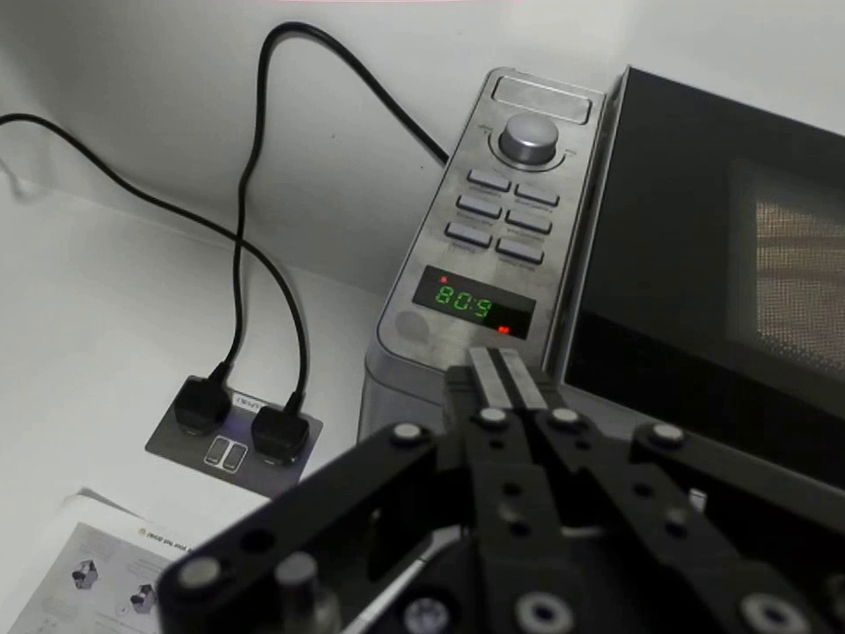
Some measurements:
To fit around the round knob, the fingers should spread 0.030 metres.
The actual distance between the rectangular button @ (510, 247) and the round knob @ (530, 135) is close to 0.078 metres.
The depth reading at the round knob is 0.341 metres.
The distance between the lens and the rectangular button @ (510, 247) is 0.306 metres.
